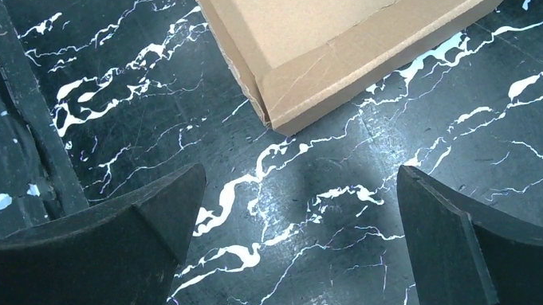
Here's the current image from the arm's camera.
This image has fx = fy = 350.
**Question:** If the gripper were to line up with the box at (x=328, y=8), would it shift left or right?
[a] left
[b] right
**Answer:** [b] right

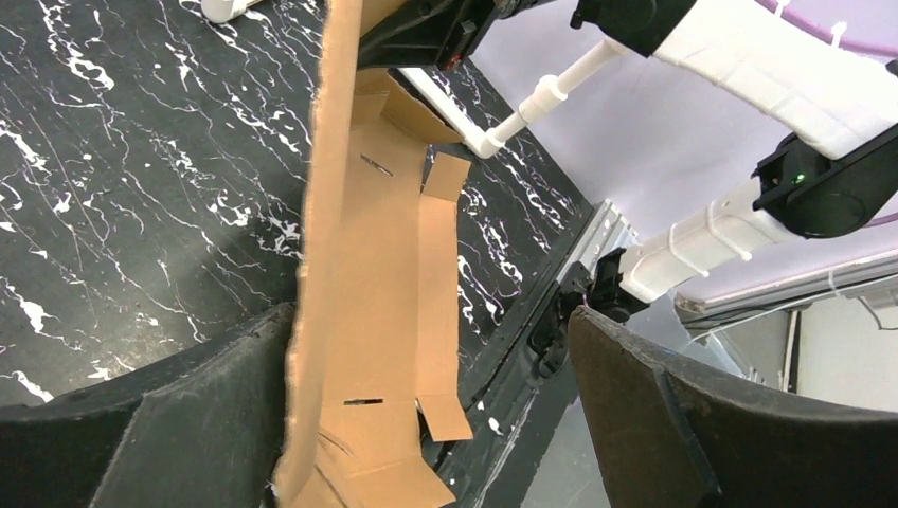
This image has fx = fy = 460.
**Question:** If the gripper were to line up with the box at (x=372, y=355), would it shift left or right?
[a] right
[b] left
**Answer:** [b] left

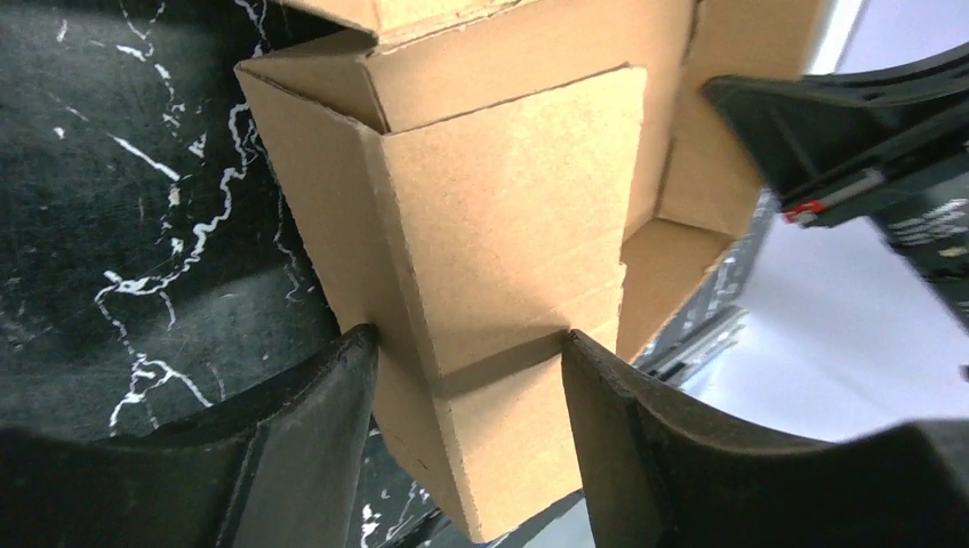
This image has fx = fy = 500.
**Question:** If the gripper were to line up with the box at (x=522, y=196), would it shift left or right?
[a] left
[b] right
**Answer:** [b] right

